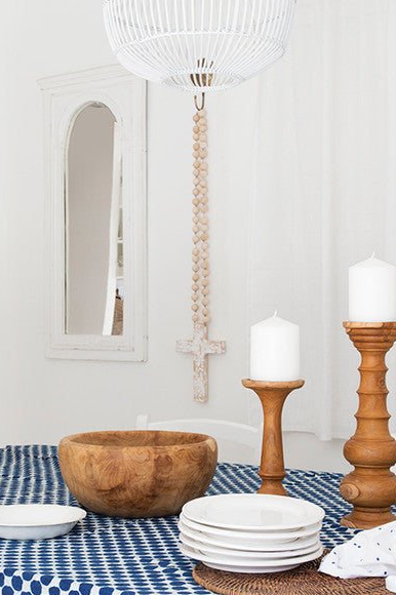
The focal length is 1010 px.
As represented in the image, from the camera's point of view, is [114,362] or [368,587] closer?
[368,587]

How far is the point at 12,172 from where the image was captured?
443 centimetres

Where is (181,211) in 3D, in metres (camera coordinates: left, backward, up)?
(0.07, -3.90, 0.32)

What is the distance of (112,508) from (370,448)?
1.55 feet

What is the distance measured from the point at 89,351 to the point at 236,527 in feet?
9.01

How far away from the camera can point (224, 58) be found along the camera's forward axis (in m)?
2.19

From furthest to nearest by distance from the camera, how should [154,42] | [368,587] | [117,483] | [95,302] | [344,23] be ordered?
[95,302]
[344,23]
[154,42]
[117,483]
[368,587]

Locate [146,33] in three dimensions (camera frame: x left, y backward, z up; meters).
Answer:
(0.11, -2.17, 0.55)

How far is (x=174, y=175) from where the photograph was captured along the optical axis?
3.92m

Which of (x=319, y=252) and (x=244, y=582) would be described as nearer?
(x=244, y=582)

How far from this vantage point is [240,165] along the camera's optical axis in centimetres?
376

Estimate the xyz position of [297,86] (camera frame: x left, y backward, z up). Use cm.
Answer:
(-34, -358, 73)

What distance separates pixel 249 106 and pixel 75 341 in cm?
120

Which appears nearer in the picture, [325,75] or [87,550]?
[87,550]

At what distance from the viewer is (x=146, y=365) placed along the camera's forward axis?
398 centimetres

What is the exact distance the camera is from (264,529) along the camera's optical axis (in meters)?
1.44

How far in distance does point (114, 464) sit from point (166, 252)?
222cm

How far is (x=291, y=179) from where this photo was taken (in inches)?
141

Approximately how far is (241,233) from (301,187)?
1.03 feet

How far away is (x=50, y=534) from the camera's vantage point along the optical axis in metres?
1.67

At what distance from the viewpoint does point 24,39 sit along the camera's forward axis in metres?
4.40

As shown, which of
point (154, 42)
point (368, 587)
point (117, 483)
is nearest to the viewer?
point (368, 587)

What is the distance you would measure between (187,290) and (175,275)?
0.08m
